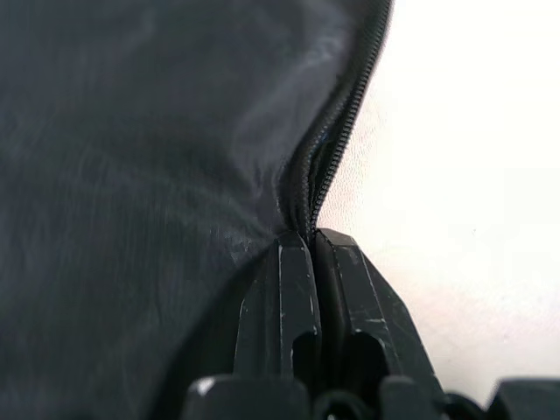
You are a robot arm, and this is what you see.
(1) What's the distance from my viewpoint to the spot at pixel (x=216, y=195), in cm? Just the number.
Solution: 10
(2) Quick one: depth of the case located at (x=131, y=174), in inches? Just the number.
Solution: 4
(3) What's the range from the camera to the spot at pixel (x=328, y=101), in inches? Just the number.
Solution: 4
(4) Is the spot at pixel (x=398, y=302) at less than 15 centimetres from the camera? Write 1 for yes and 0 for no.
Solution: 1
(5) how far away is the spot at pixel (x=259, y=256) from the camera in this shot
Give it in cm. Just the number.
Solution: 9
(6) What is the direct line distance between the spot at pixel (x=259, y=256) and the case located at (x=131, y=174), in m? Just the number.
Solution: 0.05
